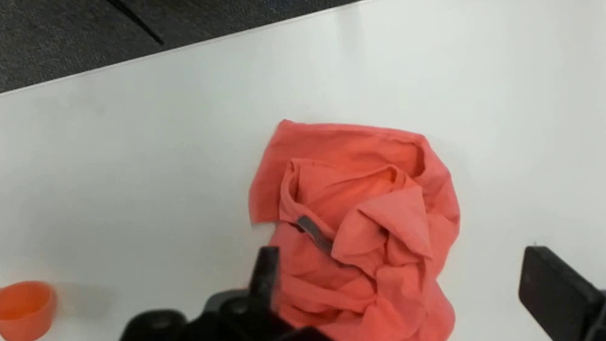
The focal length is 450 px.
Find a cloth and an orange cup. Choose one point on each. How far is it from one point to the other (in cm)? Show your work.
Cloth: pixel (352, 189), depth ≈ 43.4 cm
Orange cup: pixel (22, 302), depth ≈ 47.2 cm
Gap across the image ≈ 36.4 cm
Depth gap = 47.2 − 43.4 = 3.8 cm
Straight-line distance = √(gap across the image² + depth gap²) = √(36.4² + 3.8²) = 36.6 cm
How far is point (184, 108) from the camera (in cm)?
43.3
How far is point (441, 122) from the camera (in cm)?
45.5
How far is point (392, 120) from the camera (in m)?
0.45
